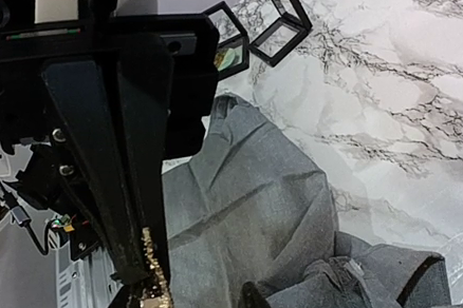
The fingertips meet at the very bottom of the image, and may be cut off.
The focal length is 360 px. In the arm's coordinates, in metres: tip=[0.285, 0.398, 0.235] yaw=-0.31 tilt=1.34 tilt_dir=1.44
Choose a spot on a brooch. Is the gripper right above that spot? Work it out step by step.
Brooch: pixel (156, 305)
Where the gripper would land: (187, 299)
Error right in the picture ≈ 0.003 m
Error up in the picture ≈ -0.006 m
Picture right, in the arm's axes = (cos(yaw), sin(yaw)) = (cos(-0.31), sin(-0.31)) = (0.952, -0.305)
Picture up, in the arm's axes = (-sin(yaw), cos(yaw)) = (0.305, 0.952)
Move = error right × picture right + error up × picture up = 0.003 × (0.952, -0.305) + (-0.006) × (0.305, 0.952) = (0.001, -0.007) m
Target = tip + move = (0.285, 0.398) + (0.001, -0.007) = (0.286, 0.391) m
Length of the move = √(0.001² + (-0.007)²) = 0.007 m
Lined up (within 0.02 m)? 0.007 < 0.02, so yes
